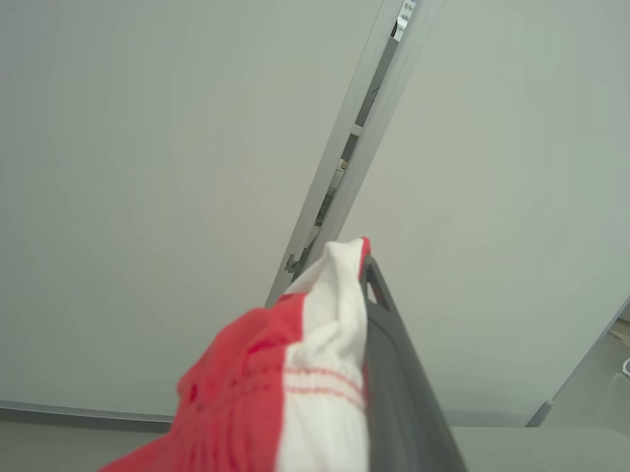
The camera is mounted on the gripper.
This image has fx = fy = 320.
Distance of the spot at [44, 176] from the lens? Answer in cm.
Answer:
Roughly 47.4 cm from the viewpoint.
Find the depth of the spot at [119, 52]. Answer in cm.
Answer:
Around 43.5 cm.
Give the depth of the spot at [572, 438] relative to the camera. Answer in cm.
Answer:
Estimated at 61.9 cm.
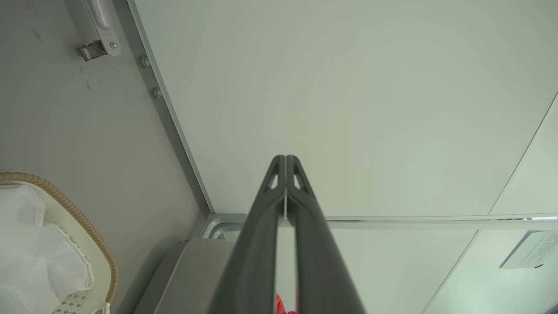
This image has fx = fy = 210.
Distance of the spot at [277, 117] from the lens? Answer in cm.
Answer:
Roughly 65.4 cm from the viewpoint.
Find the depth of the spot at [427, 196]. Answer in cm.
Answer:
Around 73.0 cm.
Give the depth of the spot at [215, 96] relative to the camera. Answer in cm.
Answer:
Estimated at 63.8 cm.
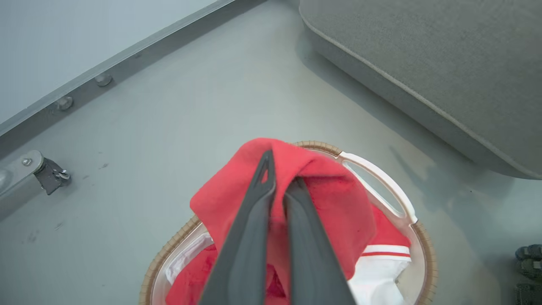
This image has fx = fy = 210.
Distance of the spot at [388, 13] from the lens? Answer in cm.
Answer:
Roughly 29.9 cm from the viewpoint.
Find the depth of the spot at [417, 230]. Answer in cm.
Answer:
Around 22.9 cm.
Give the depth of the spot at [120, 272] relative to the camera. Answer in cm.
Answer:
Estimated at 33.5 cm.
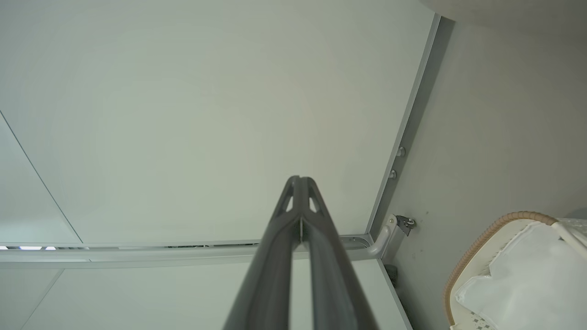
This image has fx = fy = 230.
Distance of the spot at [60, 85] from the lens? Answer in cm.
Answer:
Roughly 52.3 cm from the viewpoint.
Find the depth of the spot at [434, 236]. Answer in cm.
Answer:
Around 66.2 cm.
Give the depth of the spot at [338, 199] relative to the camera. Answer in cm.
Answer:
Estimated at 84.8 cm.
